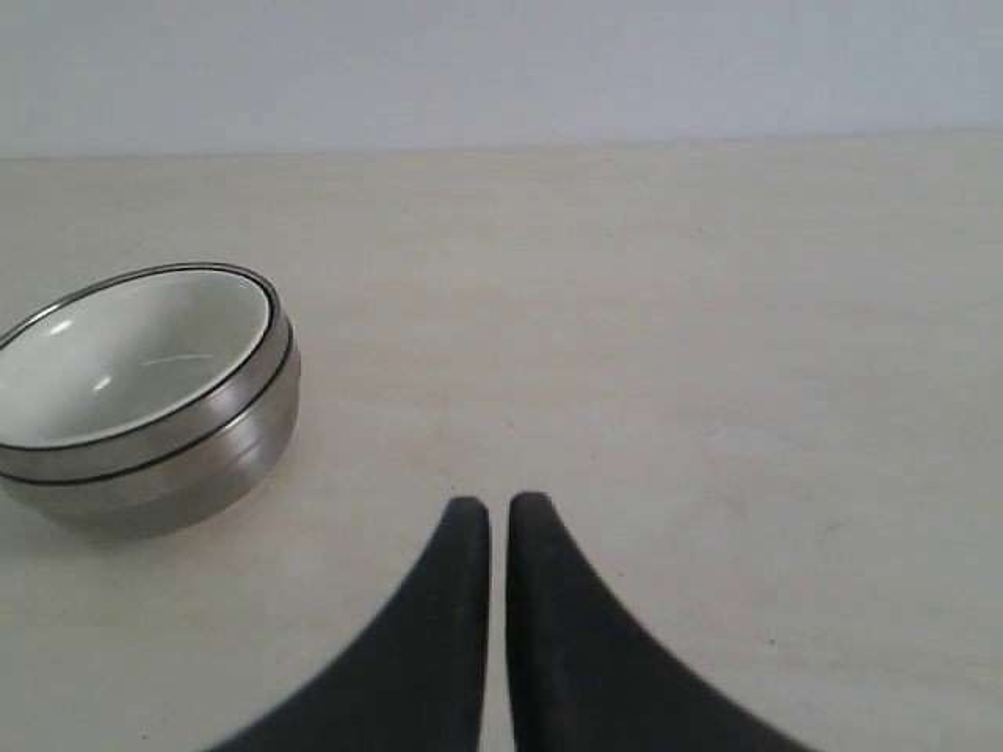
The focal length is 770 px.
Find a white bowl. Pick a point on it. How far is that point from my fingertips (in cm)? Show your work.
Where the fingertips would meet: at (495, 549), depth ~ 12.0 cm
White bowl: at (135, 354), depth ~ 39.9 cm
Ahead = object depth - fingertip depth = 39.9 - 12.0 = 27.9 cm
Right of the fingertips ~ -18.6 cm
Down from the fingertips ~ -2.7 cm
Distance = sqrt(ahead**2 + right**2 + down**2) = sqrt(27.9**2 + (-18.6)**2 + (-2.7)**2) = 33.6 cm
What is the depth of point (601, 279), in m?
0.503
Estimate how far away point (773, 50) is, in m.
0.597
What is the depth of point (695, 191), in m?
0.596
